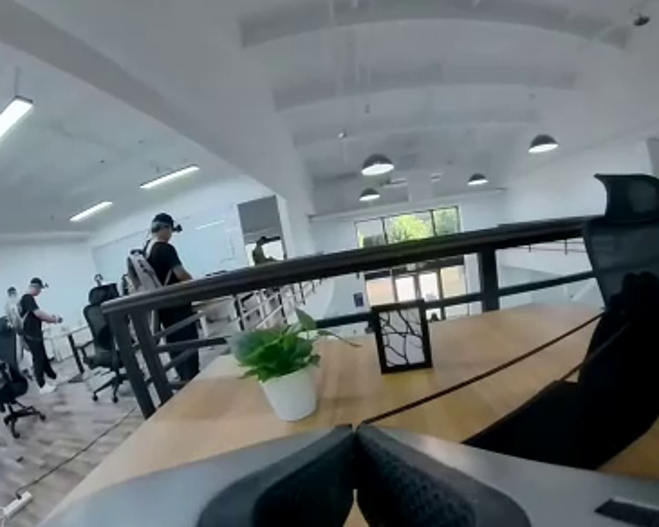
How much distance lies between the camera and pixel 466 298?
913mm

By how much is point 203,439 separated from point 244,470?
47.1 cm

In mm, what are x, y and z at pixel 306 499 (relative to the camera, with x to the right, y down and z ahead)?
(-9, 74, 68)

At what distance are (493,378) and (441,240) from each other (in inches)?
21.40

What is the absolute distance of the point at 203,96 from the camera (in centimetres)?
196.8

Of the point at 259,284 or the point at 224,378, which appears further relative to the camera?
the point at 259,284

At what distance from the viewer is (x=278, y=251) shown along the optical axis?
214.83 inches

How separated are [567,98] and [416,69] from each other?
300.5 cm

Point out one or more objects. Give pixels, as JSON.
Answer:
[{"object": "cord", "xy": [482, 376]}, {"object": "bag", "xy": [594, 383]}]

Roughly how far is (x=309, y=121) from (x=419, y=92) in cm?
187.6

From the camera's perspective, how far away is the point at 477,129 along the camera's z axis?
15.445ft

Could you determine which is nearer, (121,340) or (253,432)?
(253,432)

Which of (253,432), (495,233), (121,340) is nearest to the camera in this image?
(253,432)

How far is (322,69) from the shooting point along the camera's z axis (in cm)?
340.5

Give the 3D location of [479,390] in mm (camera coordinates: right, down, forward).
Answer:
(257, 215, 395)

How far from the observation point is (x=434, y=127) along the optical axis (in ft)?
15.370

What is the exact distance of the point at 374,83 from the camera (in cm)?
373.5

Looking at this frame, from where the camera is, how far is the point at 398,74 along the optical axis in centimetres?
356.3
